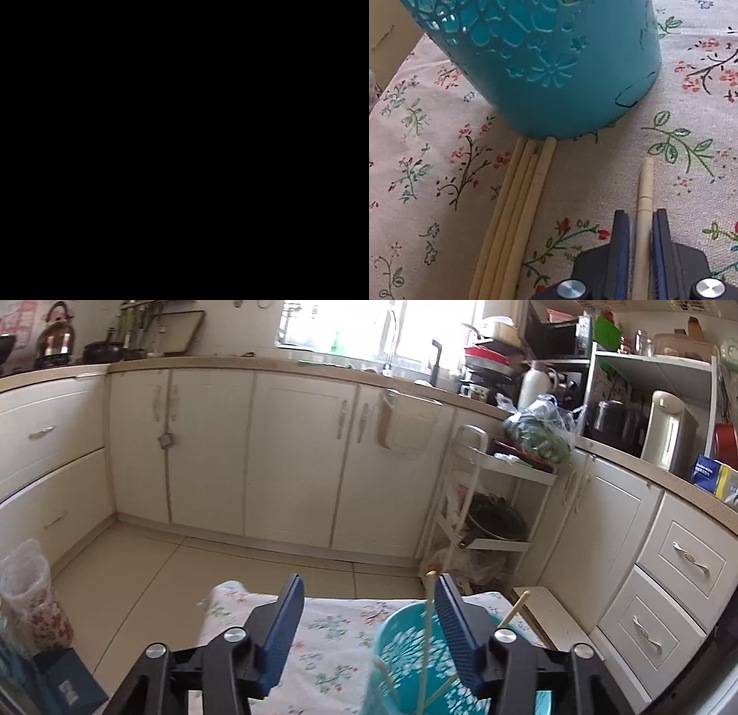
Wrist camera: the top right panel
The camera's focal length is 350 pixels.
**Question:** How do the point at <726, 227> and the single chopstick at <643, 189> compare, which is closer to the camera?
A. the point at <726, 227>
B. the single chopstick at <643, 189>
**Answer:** A

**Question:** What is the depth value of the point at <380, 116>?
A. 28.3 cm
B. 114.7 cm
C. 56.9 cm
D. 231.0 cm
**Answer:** A

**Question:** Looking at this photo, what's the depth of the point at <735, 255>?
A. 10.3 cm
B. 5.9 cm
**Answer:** A

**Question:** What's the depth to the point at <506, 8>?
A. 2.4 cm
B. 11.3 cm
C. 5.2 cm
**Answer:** B

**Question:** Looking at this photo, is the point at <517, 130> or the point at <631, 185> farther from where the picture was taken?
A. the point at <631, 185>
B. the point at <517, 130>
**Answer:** B

